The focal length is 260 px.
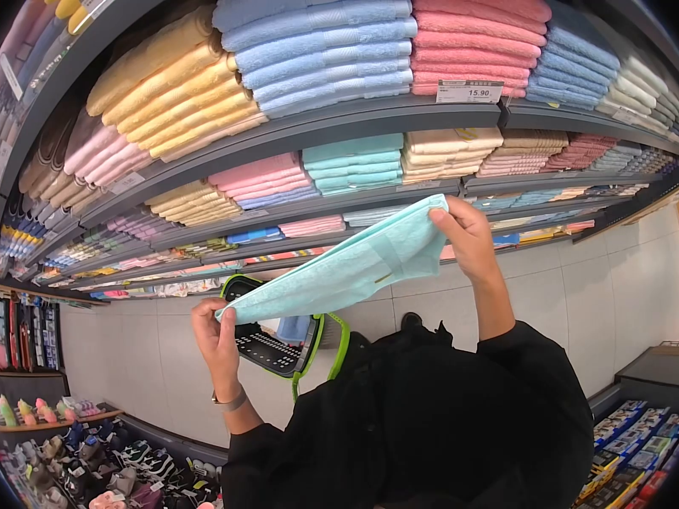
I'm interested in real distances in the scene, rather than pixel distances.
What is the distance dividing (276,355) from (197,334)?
0.96 metres

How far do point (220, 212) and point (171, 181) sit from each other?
17.8cm

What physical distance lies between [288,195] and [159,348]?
5.726ft

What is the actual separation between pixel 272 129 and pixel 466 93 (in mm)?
274

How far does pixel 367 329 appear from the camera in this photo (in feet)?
4.72

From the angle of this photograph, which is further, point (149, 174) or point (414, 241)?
point (149, 174)

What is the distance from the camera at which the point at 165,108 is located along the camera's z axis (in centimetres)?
23.6

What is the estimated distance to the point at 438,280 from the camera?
1.41m

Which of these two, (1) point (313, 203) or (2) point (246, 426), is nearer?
(2) point (246, 426)

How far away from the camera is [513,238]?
1134 millimetres

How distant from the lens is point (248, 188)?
501 millimetres

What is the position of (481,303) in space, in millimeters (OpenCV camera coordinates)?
(198, 68, 321)

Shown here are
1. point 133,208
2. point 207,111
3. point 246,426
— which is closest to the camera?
point 207,111

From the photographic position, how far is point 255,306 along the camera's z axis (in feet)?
1.16

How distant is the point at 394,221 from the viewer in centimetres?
29.3

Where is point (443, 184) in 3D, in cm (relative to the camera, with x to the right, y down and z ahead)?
(23.7, -15.6, 54.2)

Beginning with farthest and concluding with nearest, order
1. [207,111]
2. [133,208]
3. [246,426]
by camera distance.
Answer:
[133,208] → [246,426] → [207,111]

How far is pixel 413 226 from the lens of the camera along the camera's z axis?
11.47 inches

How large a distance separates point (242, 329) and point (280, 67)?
1.42m

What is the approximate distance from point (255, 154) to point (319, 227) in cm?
42.8

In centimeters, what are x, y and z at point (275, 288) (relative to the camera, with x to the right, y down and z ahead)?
(-8.3, 4.4, 33.0)

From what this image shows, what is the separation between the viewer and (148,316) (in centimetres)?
155.3
